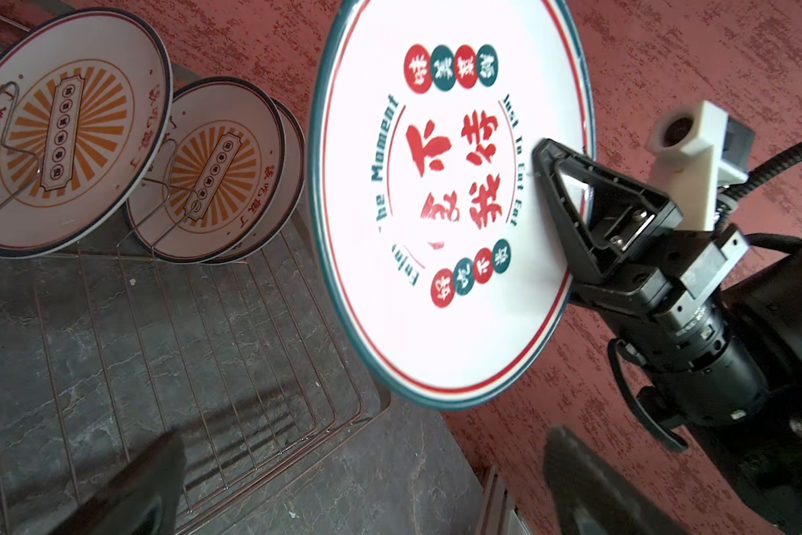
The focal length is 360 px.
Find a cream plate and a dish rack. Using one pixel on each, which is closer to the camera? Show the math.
Cream plate: pixel (201, 199), depth ≈ 35.0 cm
Dish rack: pixel (26, 367), depth ≈ 24.3 cm
Comparison: 24.3 < 35.0
Answer: dish rack
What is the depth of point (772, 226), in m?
0.524
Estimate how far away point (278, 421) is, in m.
0.374
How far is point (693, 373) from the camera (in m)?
0.210
